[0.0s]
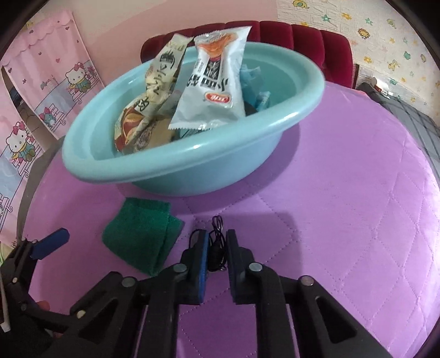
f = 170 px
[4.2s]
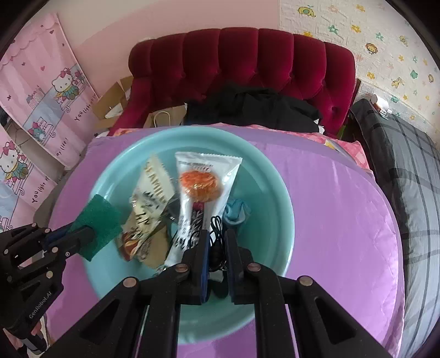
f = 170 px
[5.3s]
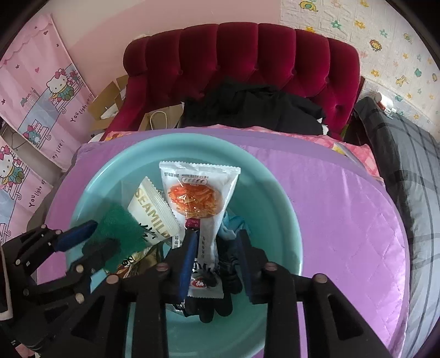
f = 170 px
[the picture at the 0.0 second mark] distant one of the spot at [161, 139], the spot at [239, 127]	The spot at [161, 139]
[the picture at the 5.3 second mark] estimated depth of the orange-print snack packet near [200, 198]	5.6 inches
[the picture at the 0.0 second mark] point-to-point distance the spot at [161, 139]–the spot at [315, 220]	6.8 inches
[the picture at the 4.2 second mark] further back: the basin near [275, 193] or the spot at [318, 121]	The spot at [318, 121]
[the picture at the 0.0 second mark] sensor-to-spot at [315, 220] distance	4.9 inches
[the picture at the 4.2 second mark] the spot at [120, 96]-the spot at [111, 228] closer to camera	The spot at [111, 228]
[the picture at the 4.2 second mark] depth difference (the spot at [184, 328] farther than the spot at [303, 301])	2.8 inches
